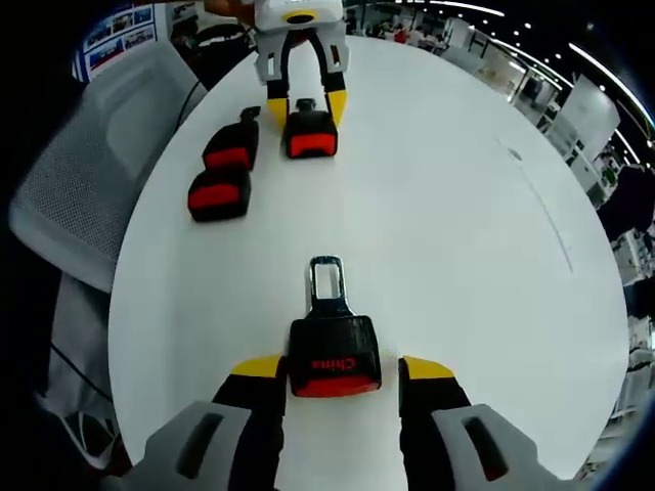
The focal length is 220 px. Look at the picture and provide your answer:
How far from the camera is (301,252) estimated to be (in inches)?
6.45

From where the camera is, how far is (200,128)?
24.0cm

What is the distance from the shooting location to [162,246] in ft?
0.507

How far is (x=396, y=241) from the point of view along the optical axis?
6.89 inches

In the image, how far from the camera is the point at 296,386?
10.3 centimetres

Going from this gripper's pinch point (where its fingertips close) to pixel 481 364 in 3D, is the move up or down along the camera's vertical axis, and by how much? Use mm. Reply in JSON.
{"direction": "down", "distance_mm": 31}

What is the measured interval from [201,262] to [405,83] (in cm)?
54.7

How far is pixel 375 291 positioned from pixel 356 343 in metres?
0.052

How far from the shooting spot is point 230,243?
0.162m

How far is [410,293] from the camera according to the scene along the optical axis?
15.6cm

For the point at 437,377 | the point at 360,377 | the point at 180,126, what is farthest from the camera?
the point at 180,126

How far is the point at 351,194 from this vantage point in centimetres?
19.3

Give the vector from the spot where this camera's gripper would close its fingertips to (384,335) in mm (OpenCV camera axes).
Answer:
(31, -4, 16)

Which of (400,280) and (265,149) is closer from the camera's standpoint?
(400,280)

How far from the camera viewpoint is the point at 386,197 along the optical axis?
19.6 cm

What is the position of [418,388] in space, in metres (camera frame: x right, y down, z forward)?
(0.035, 0.056, 0.073)

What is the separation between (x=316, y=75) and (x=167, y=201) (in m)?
0.397

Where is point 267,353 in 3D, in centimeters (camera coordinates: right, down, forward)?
(-4.5, 6.7, 12.9)

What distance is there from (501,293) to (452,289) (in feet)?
0.211

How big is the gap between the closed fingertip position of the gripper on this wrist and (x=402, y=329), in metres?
0.049

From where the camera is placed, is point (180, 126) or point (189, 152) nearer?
point (189, 152)

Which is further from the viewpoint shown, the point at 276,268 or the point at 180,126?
the point at 180,126

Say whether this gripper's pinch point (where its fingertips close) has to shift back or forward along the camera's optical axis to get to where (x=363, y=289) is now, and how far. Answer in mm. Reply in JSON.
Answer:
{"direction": "forward", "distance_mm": 29}

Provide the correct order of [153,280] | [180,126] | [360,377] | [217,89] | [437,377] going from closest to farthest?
[437,377] < [360,377] < [153,280] < [180,126] < [217,89]

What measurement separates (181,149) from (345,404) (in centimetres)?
33.7

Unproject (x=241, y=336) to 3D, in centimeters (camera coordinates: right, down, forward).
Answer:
(-6.5, 5.7, 13.2)

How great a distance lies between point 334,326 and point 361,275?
5.3 cm
